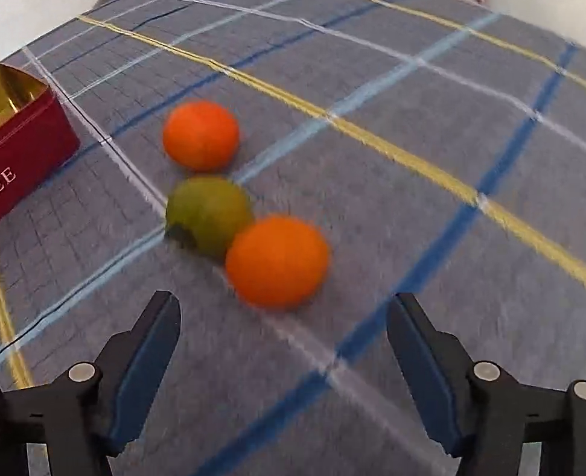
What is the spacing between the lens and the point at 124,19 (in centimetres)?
40.1

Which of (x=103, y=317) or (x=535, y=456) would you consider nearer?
(x=535, y=456)

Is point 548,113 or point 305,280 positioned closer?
point 305,280

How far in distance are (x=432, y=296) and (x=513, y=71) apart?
0.754ft

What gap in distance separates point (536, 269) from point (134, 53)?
376mm

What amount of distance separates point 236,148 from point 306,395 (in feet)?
0.42

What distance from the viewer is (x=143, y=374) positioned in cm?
7.9

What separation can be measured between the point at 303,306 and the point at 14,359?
14.0 cm

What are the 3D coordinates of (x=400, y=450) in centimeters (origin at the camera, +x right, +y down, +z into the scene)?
(3.7, 7.4, 11.0)

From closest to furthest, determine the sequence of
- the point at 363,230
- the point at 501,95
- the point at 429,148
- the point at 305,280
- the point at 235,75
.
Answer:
the point at 305,280 < the point at 363,230 < the point at 429,148 < the point at 501,95 < the point at 235,75

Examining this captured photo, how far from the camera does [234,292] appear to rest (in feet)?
0.50

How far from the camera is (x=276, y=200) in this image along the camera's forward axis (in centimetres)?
18.2

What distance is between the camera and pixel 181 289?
0.510 feet

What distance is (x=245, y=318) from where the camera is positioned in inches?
5.74

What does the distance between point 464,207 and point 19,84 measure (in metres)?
0.37

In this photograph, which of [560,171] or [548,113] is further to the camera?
[548,113]

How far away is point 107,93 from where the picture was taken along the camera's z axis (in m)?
0.27

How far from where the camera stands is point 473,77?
24.3cm

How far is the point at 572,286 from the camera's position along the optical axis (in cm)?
13.7

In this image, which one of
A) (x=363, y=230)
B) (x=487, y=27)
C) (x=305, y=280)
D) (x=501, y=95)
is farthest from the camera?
(x=487, y=27)

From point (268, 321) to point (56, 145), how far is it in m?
0.19

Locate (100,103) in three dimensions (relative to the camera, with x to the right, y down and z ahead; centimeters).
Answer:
(-15.8, -10.7, 26.0)

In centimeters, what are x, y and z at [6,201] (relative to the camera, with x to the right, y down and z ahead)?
(-18.6, -1.9, 18.9)
